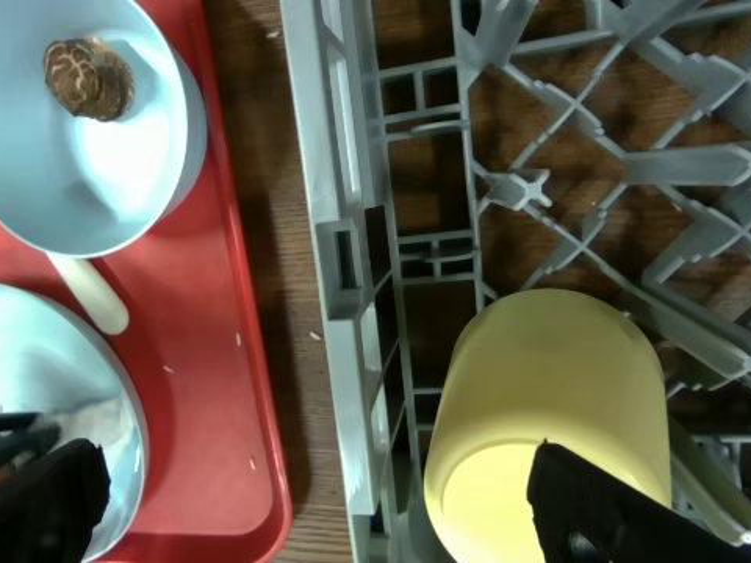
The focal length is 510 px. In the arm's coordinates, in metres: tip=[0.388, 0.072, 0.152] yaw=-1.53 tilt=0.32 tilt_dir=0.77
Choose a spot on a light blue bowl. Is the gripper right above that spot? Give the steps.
Light blue bowl: at (77, 179)
Going straight down, the gripper lands at: (357, 359)
Error right in the image ≈ -0.163 m
Error up in the image ≈ 0.054 m
Image right, in the arm's axes = (cos(yaw), sin(yaw)) = (cos(-1.53), sin(-1.53)) = (0.041, -0.999)
Image up, in the arm's axes = (-sin(yaw), cos(yaw)) = (0.999, 0.041)
Move = error right * image right + error up * image up = -0.163 * (0.041, -0.999) + 0.054 * (0.999, 0.041) = (0.047, 0.165) m
New position = tip + move = (0.388, 0.072) + (0.047, 0.165) = (0.435, 0.237) m
Length of the move = sqrt(0.047^2 + 0.165^2) = 0.172 m
Lined up (within 0.02 m)? 0.172 >= 0.02, so no
